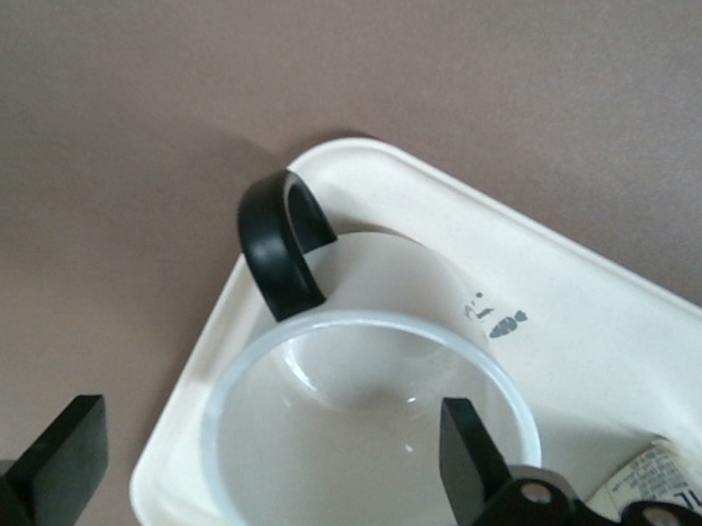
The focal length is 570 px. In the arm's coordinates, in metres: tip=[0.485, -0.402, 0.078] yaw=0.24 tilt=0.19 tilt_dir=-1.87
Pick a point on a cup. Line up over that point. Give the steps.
Cup: pixel (363, 420)
Where the gripper would land: (302, 314)
Gap right in the picture ≈ 0.025 m
Gap up in the picture ≈ -0.041 m
Picture right, in the arm's axes = (cos(yaw), sin(yaw)) = (cos(0.24), sin(0.24)) = (0.971, 0.238)
Picture up, in the arm's axes = (-sin(yaw), cos(yaw)) = (-0.238, 0.971)
Move = gap right × picture right + gap up × picture up = 0.025 × (0.971, 0.238) + (-0.041) × (-0.238, 0.971) = (0.034, -0.034) m
Goal = tip + move = (0.485, -0.402) + (0.034, -0.034) = (0.519, -0.436) m
Distance to move = √(0.034² + (-0.034)²) = 0.048 m
Lined up before the move (within 0.02 m)? 0.048 ≥ 0.02, so no
